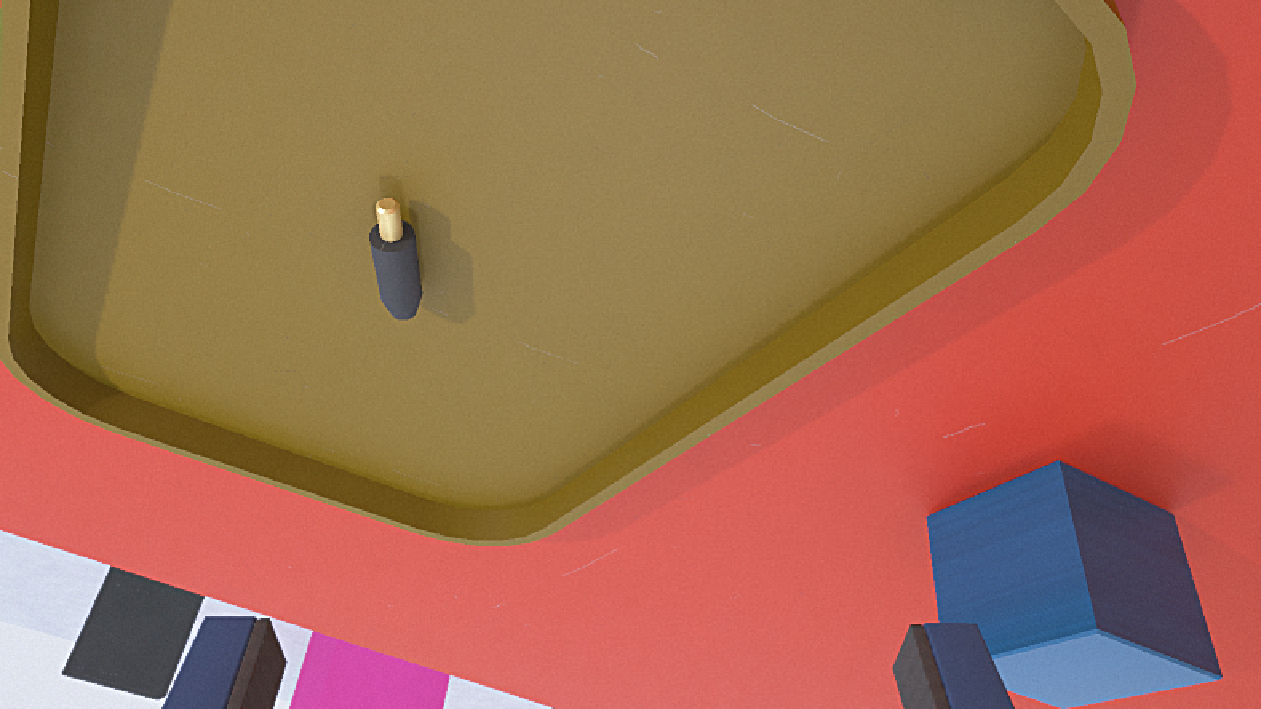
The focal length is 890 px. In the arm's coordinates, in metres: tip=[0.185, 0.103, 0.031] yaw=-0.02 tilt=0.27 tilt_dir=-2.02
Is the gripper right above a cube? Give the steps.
Cube: pixel (1073, 588)
Where the gripper would land: (657, 53)
Offset right in the image: about 0.131 m
Offset up in the image: about -0.143 m
Image right, in the arm's axes = (cos(yaw), sin(yaw)) = (cos(-0.02), sin(-0.02)) = (1.000, -0.020)
Image up, in the arm's axes = (-sin(yaw), cos(yaw)) = (0.020, 1.000)
Move = offset right * image right + offset up * image up = 0.131 * (1.000, -0.020) + (-0.143) * (0.020, 1.000) = (0.128, -0.146) m
Goal = tip + move = (0.185, 0.103) + (0.128, -0.146) = (0.313, -0.043) m
Distance to move = sqrt(0.128^2 + (-0.146)^2) = 0.194 m
Lined up (within 0.02 m)? 0.194 >= 0.02, so no
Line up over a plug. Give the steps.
Plug: pixel (395, 261)
Where the gripper would land: (657, 53)
Offset right in the image: about -0.059 m
Offset up in the image: about -0.056 m
Image right, in the arm's axes = (cos(yaw), sin(yaw)) = (cos(-0.02), sin(-0.02)) = (1.000, -0.020)
Image up, in the arm's axes = (-sin(yaw), cos(yaw)) = (0.020, 1.000)
Move = offset right * image right + offset up * image up = -0.059 * (1.000, -0.020) + (-0.056) * (0.020, 1.000) = (-0.060, -0.055) m
Goal = tip + move = (0.185, 0.103) + (-0.060, -0.055) = (0.125, 0.048) m
Distance to move = sqrt((-0.060)^2 + (-0.055)^2) = 0.081 m
Lined up already (within 0.02 m)? 0.081 >= 0.02, so no
